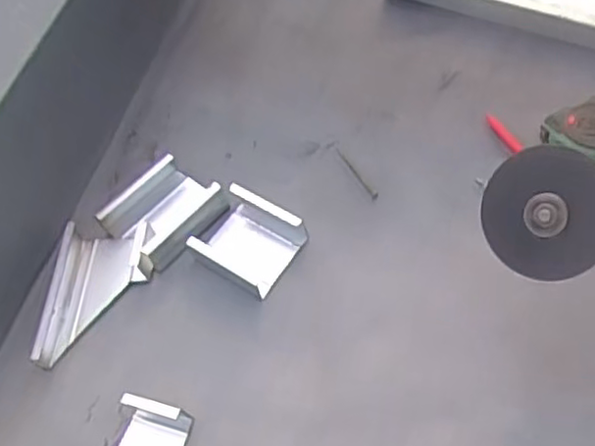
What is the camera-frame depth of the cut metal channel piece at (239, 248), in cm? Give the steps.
Edges: (188, 237), (268, 294)
Actual span across the line of sight ≈ 9.1 cm
Apparent span = √((268 - 188)² + (294 - 237)²) = 98 px
Focal length ≈ 660 px
Depth = focal length × actual span / apparent span = 660 × 9.1 / 98 = 61.3 cm
